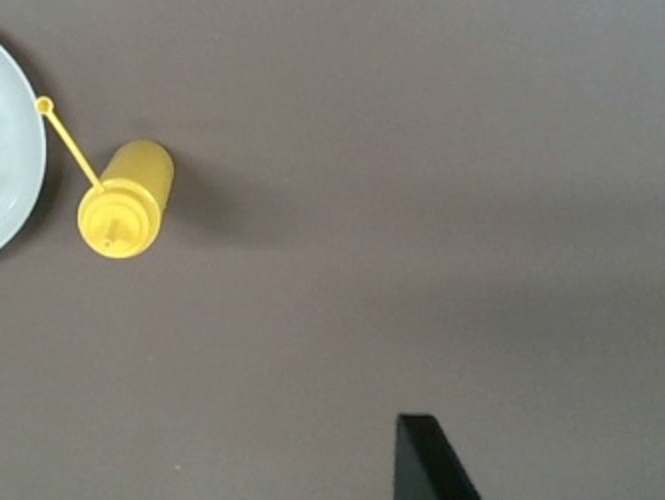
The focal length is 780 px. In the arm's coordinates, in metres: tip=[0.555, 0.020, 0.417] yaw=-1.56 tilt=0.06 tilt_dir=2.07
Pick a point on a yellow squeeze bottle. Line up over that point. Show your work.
Yellow squeeze bottle: pixel (122, 207)
Spot straight below the gripper: (236, 148)
Gap right in the image ≈ -0.059 m
Gap up in the image ≈ -0.011 m
Image right, in the arm's axes = (cos(yaw), sin(yaw)) = (cos(-1.56), sin(-1.56)) = (0.011, -1.000)
Image up, in the arm's axes = (-sin(yaw), cos(yaw)) = (1.000, 0.011)
Move = gap right · image right + gap up · image up = -0.059 · (0.011, -1.000) + (-0.011) · (1.000, 0.011) = (-0.012, 0.059) m
New position = tip + move = (0.555, 0.020) + (-0.012, 0.059) = (0.543, 0.079) m
Length of the move = √((-0.012)² + 0.059²) = 0.060 m
Lined up before the move (within 0.02 m)? 0.060 ≥ 0.02, so no
